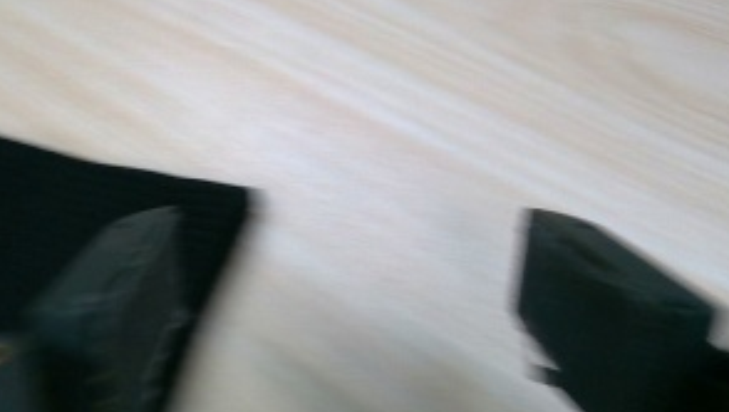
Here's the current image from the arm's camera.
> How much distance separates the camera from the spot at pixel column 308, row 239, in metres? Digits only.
0.143
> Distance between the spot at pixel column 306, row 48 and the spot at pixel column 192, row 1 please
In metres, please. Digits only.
0.048
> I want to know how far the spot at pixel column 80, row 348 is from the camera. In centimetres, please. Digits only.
6.0
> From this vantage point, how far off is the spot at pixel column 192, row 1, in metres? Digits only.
0.185
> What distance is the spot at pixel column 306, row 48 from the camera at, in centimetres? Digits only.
17.4
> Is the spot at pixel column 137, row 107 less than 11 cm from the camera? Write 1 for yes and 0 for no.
0
